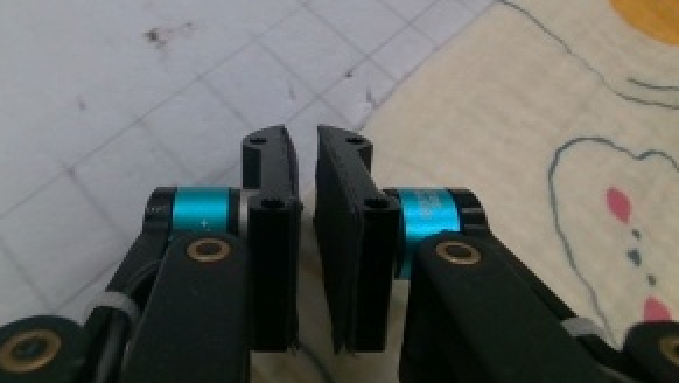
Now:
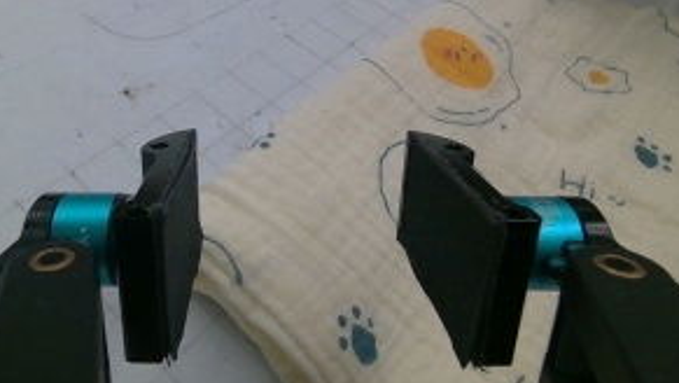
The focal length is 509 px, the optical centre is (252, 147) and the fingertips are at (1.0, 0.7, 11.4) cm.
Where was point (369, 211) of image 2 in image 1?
[543, 264]
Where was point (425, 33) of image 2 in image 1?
out of view
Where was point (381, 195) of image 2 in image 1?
[558, 234]
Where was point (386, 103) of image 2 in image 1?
[546, 75]
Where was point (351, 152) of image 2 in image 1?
[500, 161]
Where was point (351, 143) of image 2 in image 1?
[498, 145]
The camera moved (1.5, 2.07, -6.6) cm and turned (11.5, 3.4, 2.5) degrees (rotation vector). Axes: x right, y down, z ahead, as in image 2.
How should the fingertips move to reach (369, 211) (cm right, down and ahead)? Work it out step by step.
In image 1: (543, 264)
Lens distortion: small
Corrected for the turn = (543, 264) rotated by (-11.5, -3.4, -2.5) degrees = (529, 359)
Parallax in x = 529 - 369 = 160 px
Pixels from centre = 529 - 252 = 277 px
Depth = (focal length * move right - pixels from centre * move ahead) / parallax = (509 * 1.5 - 277 * (-6.6)) / 160 = (763.5 - (-1828.2)) / 160 = 2591.7 / 160 = 16.2 cm
Right of the camera = (x - centre x) * depth / focal length = (369 - 252) * 16.2 / 509 = 3.7 cm
Down from the camera = (y - centre y) * depth / focal length = (211 - 147) * 16.2 / 509 = 2.0 cm
From the fingertips = (right, down, depth) - fingertips = (3.7, 2.0, 16.2) - (1.0, 0.7, 11.4) = (2.7, 1.3, 4.8) cm
If I closed now, would that point be between the fingertips? no
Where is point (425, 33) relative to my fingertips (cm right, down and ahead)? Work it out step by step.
In image 1: out of view, so can't triangulate
Depth ~ 23.3 cm
Right of the camera = (x - centre x) * depth / focal length = (425 - 252) * 23.3 / 509 = 7.9 cm
Down from the camera = (y - centre y) * depth / focal length = (33 - 147) * 23.3 / 509 = -5.2 cm
From the fingertips = (right, down, depth) - fingertips = (7.9, -5.2, 23.3) - (1.0, 0.7, 11.4) = (6.9, -5.9, 11.9) cm
If I closed now, would that point be between the fingertips? no
